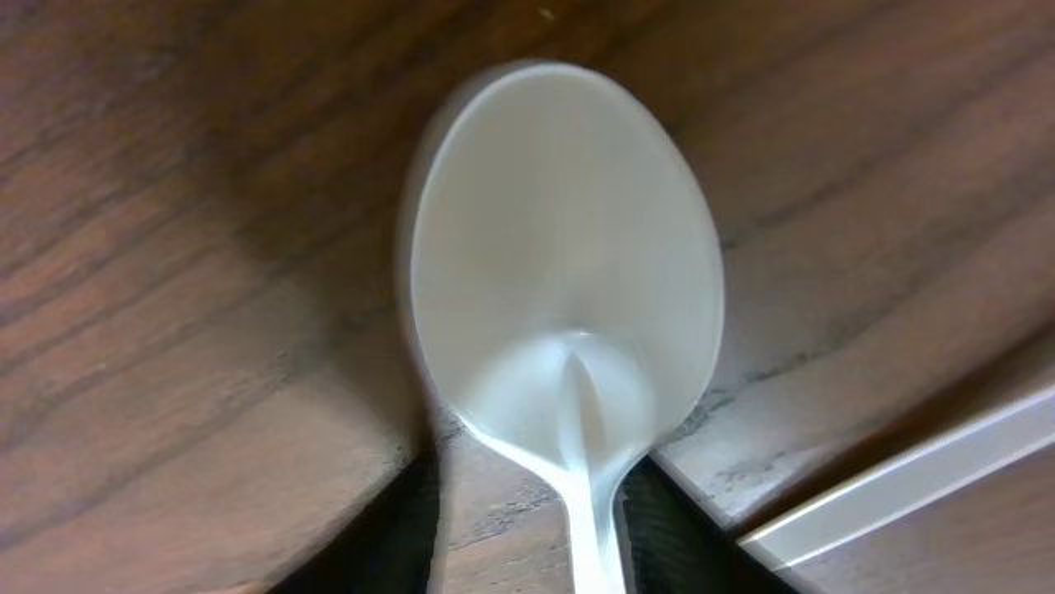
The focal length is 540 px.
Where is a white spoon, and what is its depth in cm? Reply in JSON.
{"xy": [562, 263], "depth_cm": 7.1}
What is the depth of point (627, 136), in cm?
6.3
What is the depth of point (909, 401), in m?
0.087
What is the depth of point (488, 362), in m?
0.079
